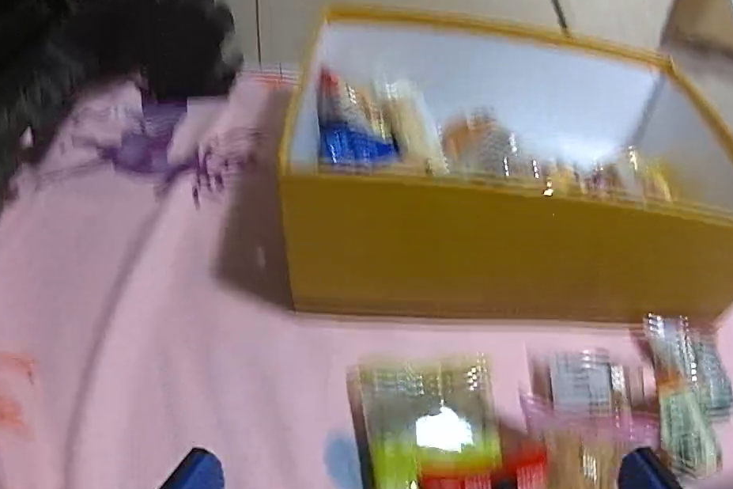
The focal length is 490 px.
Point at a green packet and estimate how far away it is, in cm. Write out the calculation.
Position in the image: (426, 414)
Endpoints: (371, 457), (500, 449)
Size in the image = sqrt((500 - 371)^2 + (457 - 449)^2) = 129 px
Real size ≈ 7.0 cm
Depth = focal length * real size / size in the image = 490 * 7.0 / 129 = 26.6 cm
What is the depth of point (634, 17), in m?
0.453
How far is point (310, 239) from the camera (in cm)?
24.3
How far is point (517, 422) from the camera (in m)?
0.283
